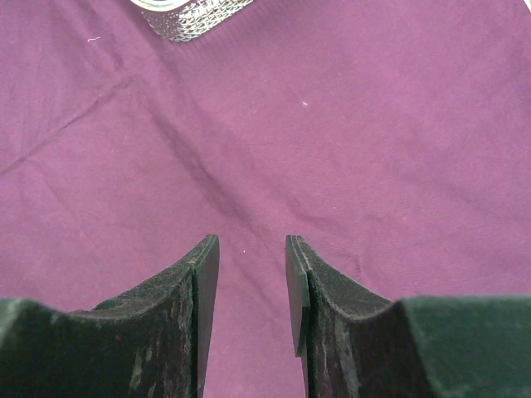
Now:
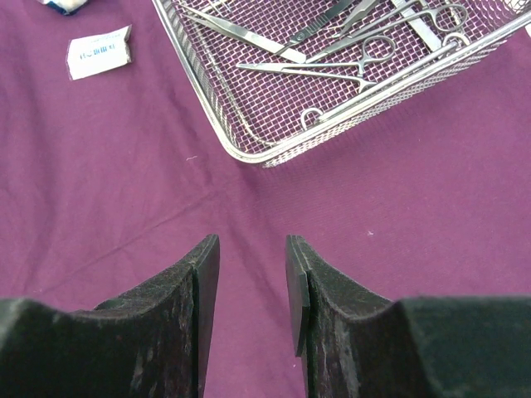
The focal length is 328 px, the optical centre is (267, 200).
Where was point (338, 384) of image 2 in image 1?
on the gripper
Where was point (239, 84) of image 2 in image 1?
out of view
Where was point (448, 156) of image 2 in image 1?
[373, 15]
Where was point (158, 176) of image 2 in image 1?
[55, 67]
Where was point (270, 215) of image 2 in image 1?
[196, 97]
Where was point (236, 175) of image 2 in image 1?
[150, 56]
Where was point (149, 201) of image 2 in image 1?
[51, 99]
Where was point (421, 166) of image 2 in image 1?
[348, 27]
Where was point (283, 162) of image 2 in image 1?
[202, 34]
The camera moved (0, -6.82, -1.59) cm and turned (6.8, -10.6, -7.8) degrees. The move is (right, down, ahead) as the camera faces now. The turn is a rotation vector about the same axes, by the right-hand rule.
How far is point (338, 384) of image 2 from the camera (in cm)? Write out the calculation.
Match in image 1: it moves with the camera, so can't triangulate
Depth by eye ≈ 6.0 cm
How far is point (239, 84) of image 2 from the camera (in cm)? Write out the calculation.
Match in image 1: out of view, so can't triangulate
Depth by eye ≈ 30.4 cm
